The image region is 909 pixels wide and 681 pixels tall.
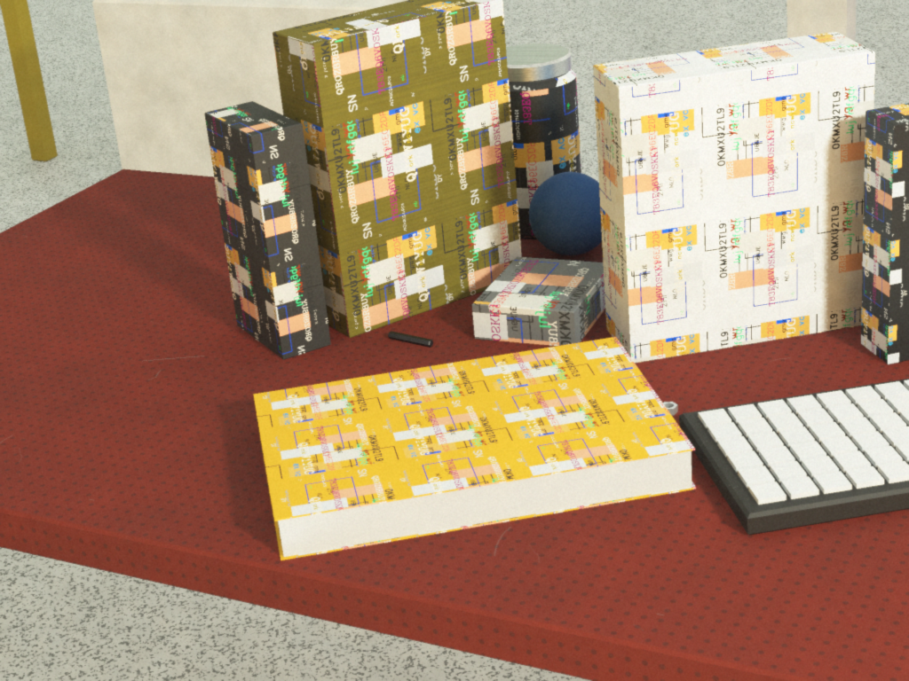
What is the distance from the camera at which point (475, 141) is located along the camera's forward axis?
3.904 ft

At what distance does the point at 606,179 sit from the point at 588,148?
265.3 cm

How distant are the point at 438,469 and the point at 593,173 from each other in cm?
267.0

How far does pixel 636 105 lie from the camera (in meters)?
1.025

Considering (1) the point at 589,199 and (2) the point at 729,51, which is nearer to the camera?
(2) the point at 729,51

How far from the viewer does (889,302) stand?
1045 mm

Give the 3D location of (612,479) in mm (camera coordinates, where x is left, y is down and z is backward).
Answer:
(-91, 80, -927)

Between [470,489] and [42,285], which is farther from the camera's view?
[42,285]

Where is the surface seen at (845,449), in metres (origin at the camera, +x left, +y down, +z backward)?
(-0.227, 0.063, -0.932)

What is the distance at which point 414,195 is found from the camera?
117.3 cm

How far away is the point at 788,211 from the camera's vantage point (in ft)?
3.530

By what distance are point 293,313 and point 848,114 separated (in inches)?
15.95

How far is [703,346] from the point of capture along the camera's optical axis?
1.104 m

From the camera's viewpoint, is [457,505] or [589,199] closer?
[457,505]

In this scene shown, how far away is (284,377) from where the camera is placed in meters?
1.128

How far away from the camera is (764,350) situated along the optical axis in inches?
43.30

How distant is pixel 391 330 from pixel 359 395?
6.38 inches
